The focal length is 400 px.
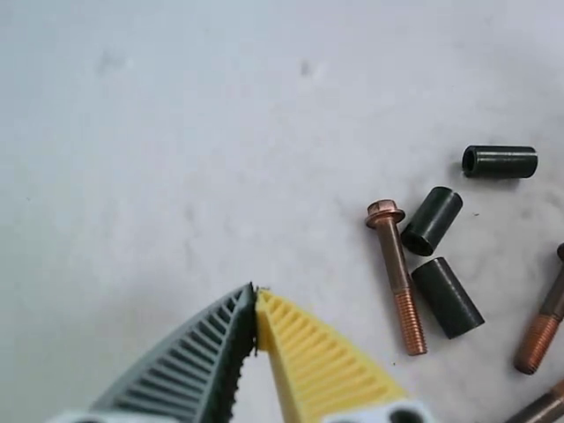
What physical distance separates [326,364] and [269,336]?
23 mm

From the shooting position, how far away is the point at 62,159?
236 millimetres

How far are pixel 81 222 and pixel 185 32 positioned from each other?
0.150 m

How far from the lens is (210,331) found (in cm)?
10.5

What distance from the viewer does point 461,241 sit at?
0.207 metres

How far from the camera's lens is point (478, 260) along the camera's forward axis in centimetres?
20.2

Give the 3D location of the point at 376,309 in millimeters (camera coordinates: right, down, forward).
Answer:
(44, 46, 189)

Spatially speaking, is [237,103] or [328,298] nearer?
[328,298]

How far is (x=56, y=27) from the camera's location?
29.0cm

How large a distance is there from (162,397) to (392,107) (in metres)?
0.212

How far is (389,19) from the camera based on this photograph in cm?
28.1

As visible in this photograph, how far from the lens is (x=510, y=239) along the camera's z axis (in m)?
0.207

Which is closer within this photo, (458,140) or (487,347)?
(487,347)

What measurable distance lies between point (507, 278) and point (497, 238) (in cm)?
2.2

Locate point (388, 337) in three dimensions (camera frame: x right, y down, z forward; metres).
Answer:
(0.048, 0.057, 0.184)

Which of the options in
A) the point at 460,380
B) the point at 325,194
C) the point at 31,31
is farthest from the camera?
the point at 31,31

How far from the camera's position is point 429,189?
22.0 centimetres

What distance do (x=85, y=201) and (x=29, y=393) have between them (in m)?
0.098

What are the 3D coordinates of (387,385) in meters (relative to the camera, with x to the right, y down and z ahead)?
(0.023, 0.037, 0.087)

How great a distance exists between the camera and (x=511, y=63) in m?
0.258

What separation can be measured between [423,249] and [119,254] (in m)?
0.155

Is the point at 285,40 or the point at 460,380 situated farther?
the point at 285,40

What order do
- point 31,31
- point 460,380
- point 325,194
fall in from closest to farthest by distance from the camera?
point 460,380 → point 325,194 → point 31,31
